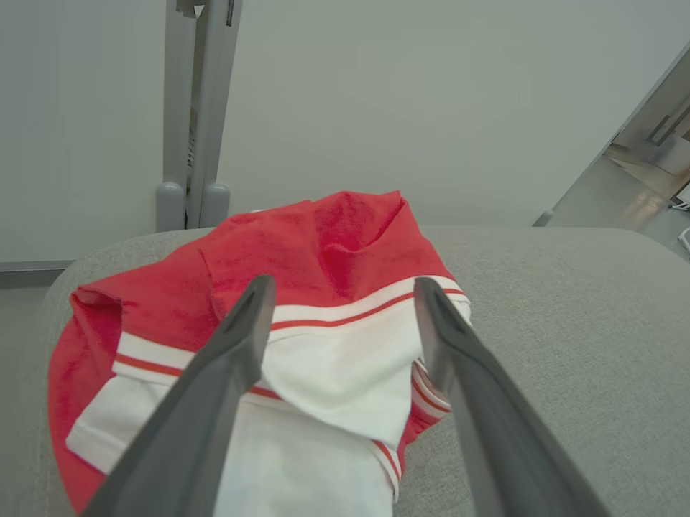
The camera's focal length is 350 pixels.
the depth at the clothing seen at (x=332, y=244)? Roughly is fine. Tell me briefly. Measured from the camera, the clothing seen at (x=332, y=244) is 8 inches away.
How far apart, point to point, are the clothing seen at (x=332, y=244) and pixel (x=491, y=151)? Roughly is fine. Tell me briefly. The Euclidean distance from the clothing seen at (x=332, y=244) to pixel (x=491, y=151) measures 26 inches.
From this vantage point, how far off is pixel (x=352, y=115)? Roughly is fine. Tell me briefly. The depth of pixel (x=352, y=115) is 23 inches.
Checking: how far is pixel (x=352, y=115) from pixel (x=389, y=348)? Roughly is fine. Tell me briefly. distance from pixel (x=352, y=115) to pixel (x=389, y=348) is roughly 19 inches
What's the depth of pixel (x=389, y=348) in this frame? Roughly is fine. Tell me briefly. From where the picture was taken, pixel (x=389, y=348) is about 7 inches away.
